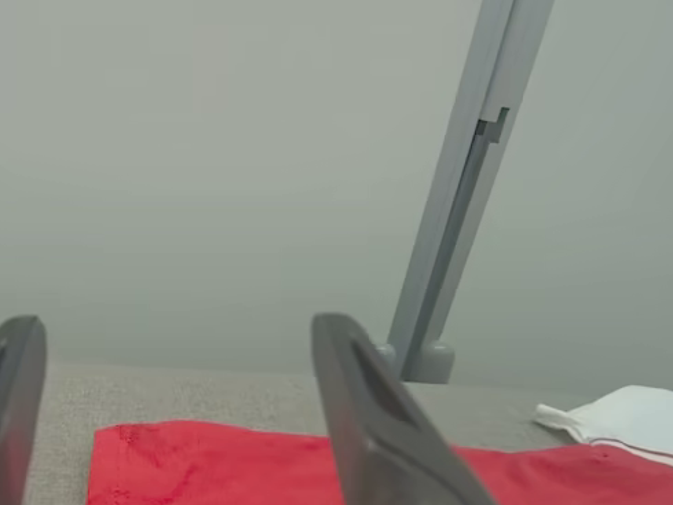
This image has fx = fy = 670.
The camera is separated from the spot at [30, 91] by 56.6 cm.
The front-to-back separation from the spot at [105, 54] back to the spot at [655, 213] is 22.3 cm.
Between the spot at [105, 54] and the spot at [154, 216], the distance is 15.8 cm.
The direct distance between the spot at [240, 295] and the spot at [655, 213] works out to 44.9 cm.
